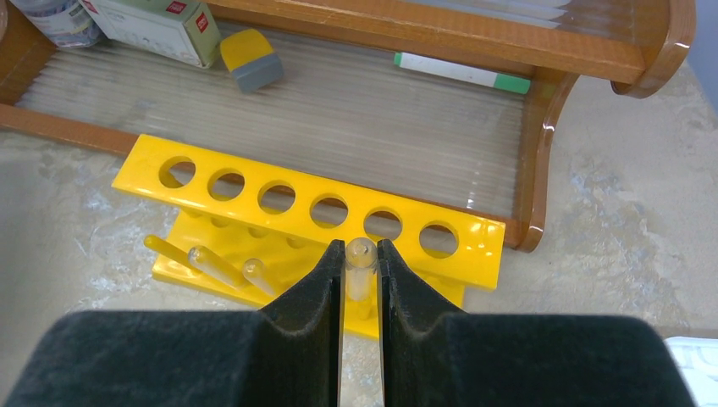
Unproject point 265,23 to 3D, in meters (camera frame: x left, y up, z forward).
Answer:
(0.098, 0.181, 0.355)

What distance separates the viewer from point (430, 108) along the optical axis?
1.129ft

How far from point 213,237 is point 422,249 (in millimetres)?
168

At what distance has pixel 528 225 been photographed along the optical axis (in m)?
0.262

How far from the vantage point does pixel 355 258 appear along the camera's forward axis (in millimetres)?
134

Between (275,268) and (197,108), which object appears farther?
(197,108)

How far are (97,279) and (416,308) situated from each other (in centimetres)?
30.0

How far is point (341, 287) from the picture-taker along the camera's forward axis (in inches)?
3.99

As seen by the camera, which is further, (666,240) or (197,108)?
(197,108)

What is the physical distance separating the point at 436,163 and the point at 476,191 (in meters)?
0.042

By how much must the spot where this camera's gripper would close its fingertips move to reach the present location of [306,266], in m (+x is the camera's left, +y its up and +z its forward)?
(0.042, -0.027, 0.124)

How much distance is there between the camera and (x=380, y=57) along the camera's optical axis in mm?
364

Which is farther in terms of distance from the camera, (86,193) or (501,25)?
(86,193)

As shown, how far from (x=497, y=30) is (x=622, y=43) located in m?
0.059

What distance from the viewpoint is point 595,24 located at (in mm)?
198

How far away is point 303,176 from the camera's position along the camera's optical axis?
0.216m

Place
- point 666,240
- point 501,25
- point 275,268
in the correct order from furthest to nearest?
point 666,240 → point 275,268 → point 501,25

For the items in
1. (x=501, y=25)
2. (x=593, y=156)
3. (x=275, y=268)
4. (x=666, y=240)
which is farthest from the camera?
(x=593, y=156)

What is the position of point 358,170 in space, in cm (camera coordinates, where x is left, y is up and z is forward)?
(0.6, 3.3, 31.9)

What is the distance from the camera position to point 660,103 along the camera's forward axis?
1.151 ft

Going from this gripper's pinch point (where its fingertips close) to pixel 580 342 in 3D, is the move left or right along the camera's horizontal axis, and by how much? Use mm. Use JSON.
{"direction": "right", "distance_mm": 21}

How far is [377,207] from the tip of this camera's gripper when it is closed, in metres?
0.062

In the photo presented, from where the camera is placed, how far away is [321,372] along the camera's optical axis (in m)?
0.062

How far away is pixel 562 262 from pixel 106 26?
0.443 metres

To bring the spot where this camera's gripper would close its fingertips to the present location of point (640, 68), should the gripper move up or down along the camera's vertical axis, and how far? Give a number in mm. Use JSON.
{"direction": "up", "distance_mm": 78}

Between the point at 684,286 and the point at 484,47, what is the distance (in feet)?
0.860

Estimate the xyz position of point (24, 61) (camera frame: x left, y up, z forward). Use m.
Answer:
(0.322, 0.138, 0.341)
